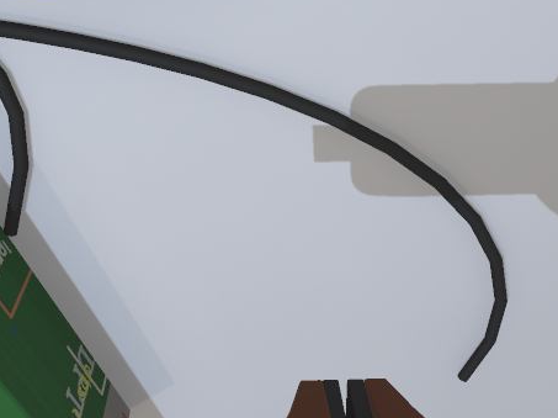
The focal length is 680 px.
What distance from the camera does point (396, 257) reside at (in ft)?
0.783

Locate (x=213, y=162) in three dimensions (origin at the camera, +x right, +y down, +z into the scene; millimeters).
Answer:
(-21, -15, 216)

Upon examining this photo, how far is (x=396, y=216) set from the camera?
23.0 cm

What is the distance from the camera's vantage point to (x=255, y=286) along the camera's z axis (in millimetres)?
243

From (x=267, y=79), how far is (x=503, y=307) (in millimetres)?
122

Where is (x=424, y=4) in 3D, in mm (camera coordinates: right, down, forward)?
(41, -57, 193)

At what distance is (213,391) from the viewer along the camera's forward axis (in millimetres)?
269

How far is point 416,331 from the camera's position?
25.7cm

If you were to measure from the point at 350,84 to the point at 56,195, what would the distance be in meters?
0.100

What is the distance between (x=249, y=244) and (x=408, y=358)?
0.272ft

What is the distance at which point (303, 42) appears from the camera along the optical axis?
19.7 centimetres

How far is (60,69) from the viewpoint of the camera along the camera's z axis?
0.198 m

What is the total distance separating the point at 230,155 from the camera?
215mm

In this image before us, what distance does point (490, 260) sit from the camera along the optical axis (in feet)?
0.776

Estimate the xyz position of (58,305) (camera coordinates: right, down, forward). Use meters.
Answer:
(-0.080, 0.035, 0.243)
